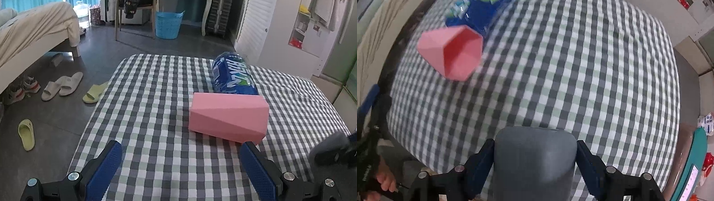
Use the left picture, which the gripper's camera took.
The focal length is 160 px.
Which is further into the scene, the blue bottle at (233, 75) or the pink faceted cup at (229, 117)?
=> blue bottle
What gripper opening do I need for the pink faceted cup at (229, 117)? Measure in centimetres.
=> 5.7
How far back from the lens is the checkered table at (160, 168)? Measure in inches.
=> 6.8
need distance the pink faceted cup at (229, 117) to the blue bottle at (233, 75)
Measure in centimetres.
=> 7.1
